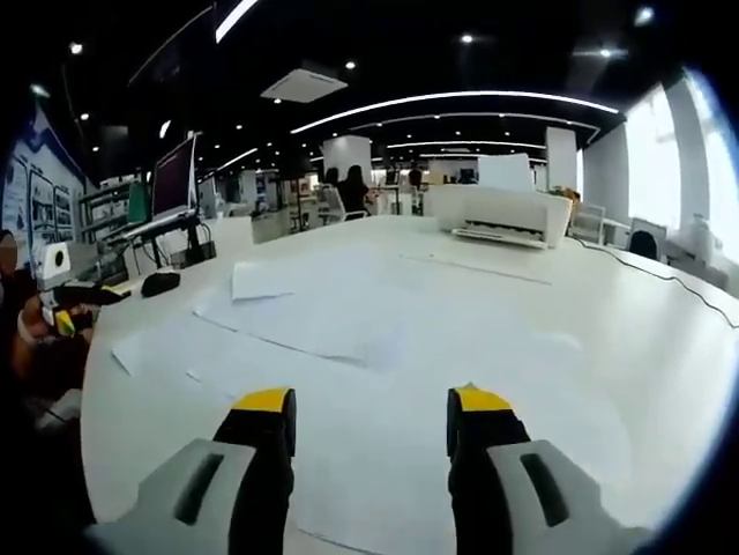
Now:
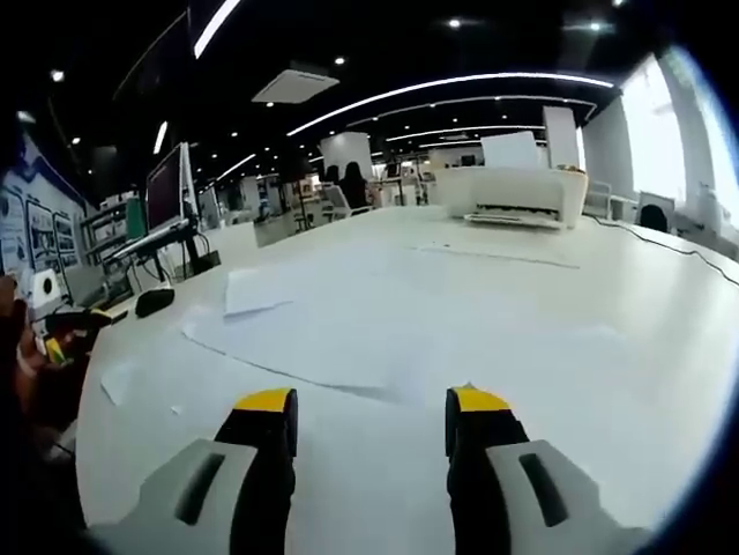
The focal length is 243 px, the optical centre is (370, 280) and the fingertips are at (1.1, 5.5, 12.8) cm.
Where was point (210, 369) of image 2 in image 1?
[223, 343]
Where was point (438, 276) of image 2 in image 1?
[422, 282]
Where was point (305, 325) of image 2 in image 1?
[307, 312]
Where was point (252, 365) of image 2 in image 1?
[262, 341]
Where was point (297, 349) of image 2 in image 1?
[300, 331]
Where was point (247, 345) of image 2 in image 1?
[257, 325]
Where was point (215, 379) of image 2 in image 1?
[229, 351]
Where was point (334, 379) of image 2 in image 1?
[330, 360]
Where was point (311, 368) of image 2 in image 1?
[312, 345]
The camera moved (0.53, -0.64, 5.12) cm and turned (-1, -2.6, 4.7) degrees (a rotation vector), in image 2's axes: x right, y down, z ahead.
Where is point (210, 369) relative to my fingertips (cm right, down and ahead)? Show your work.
In image 1: (223, 343)
Lens distortion: too large to triangulate
Estimated depth: about 17.6 cm
Right of the camera: about -14.6 cm
Down from the camera: about 8.1 cm
From the fingertips = (right, down, depth) - fingertips = (-14.6, 8.1, 17.6) - (1.1, 5.5, 12.8) = (-15.7, 2.6, 4.8) cm
Between the fingers? no
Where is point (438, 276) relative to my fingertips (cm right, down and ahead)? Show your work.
In image 1: (422, 282)
Lens distortion: small
Corrected for the turn = (422, 282) rotated by (1, 2.6, -4.7) degrees = (433, 273)
Shift in x = 433 - 438 = -5 px, too small to triangulate
Estimated depth: about 29.9 cm
Right of the camera: about 8.6 cm
Down from the camera: about -0.5 cm
From the fingertips = (right, down, depth) - fingertips = (8.6, -0.5, 29.9) - (1.1, 5.5, 12.8) = (7.5, -6.0, 17.1) cm
Between the fingers? no
